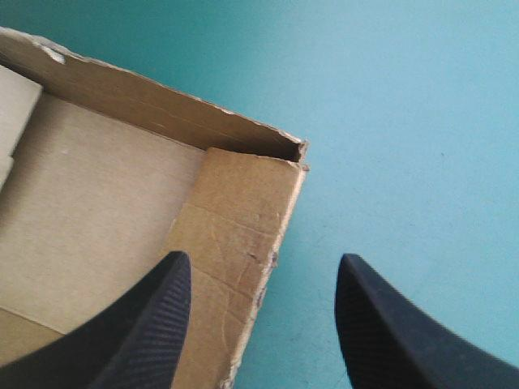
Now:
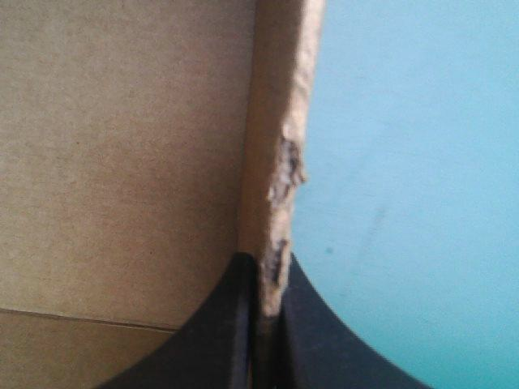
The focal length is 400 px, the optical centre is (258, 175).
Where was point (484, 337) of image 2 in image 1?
out of view
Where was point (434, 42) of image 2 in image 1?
[472, 200]
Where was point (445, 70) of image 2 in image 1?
[483, 221]
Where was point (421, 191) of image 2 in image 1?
[468, 314]
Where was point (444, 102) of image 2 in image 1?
[484, 244]
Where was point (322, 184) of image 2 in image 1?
hidden
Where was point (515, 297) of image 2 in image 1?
out of view
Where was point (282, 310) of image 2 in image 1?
on the gripper
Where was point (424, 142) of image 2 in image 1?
[469, 274]
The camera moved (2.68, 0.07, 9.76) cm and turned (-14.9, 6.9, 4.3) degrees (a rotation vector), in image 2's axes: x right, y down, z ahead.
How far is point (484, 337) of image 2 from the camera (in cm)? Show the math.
Same point in image 1: out of view, so can't triangulate
Depth by eye: about 26.8 cm
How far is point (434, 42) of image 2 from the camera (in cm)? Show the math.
Same point in image 1: (472, 200)
Lens distortion: small
Corrected for the turn = (472, 200) rotated by (14.9, -6.9, -4.3) degrees = (415, 82)
Shift in y = 82 - 42 = 40 px
Pixels from centre = 82 - 175 = -93 px
Depth = (focal length * move down - pixels from centre * move ahead) / shift = (400 * 0.07 - (-93) * 9.76) / 40 = (28 - (-907.68)) / 40 = 935.68 / 40 = 23.4 cm
